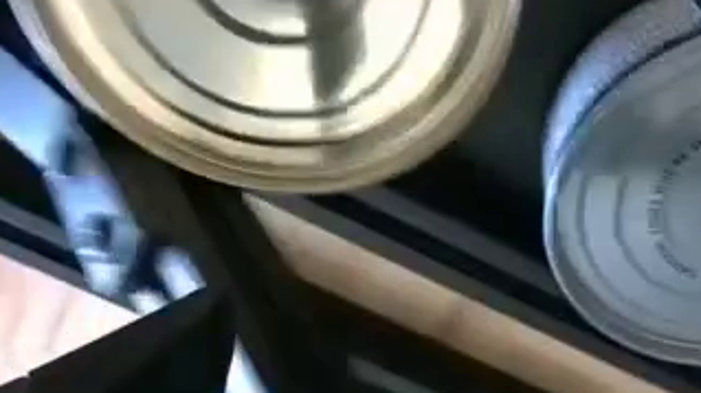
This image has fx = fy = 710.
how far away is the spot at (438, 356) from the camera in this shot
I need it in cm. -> 20.7 cm
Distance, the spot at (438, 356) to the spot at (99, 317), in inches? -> 4.0 in
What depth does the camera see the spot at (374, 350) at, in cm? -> 20.1 cm
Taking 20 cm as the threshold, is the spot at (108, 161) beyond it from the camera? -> no
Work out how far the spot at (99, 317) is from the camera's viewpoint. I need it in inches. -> 8.7 in
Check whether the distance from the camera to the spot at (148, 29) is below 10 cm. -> no
